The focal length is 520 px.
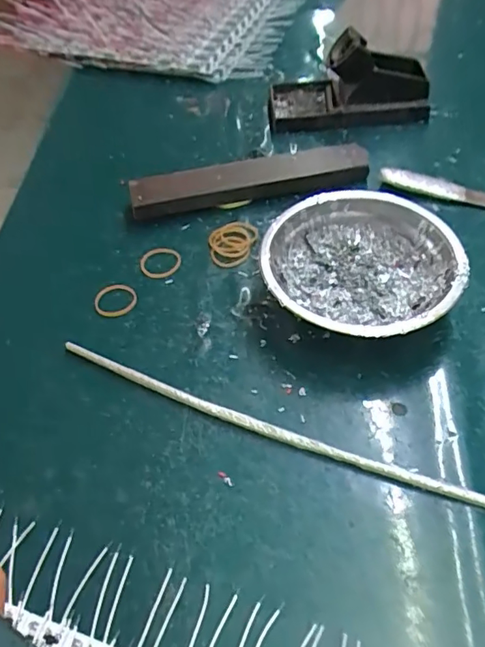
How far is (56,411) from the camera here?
325 mm

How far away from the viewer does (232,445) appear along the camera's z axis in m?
0.30

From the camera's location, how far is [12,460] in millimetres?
308

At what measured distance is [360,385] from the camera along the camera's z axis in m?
0.32

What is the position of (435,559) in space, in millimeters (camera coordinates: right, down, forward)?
(94, 115, 253)

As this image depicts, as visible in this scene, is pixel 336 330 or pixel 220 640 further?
pixel 336 330

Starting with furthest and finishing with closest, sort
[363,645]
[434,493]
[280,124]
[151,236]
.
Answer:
[280,124] → [151,236] → [434,493] → [363,645]

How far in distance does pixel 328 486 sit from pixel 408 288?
0.483 ft

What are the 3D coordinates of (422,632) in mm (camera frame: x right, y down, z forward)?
(81, 139, 233)

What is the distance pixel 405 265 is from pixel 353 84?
7.52 inches

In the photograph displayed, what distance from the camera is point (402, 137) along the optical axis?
0.46m

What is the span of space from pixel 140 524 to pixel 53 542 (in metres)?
0.04

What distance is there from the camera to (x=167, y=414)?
0.32 meters

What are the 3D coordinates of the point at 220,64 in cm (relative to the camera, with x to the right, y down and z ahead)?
(-2.3, -27.2, 54.4)

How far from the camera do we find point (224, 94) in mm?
511

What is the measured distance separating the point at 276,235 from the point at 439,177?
16.2 cm

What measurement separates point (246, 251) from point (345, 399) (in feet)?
0.46

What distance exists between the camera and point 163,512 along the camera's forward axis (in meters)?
0.28

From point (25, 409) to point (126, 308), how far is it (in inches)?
3.78

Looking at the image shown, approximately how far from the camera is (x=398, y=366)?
0.32 meters

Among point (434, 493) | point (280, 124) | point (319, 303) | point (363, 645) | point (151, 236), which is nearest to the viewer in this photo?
point (363, 645)

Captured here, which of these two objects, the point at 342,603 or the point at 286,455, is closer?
the point at 342,603
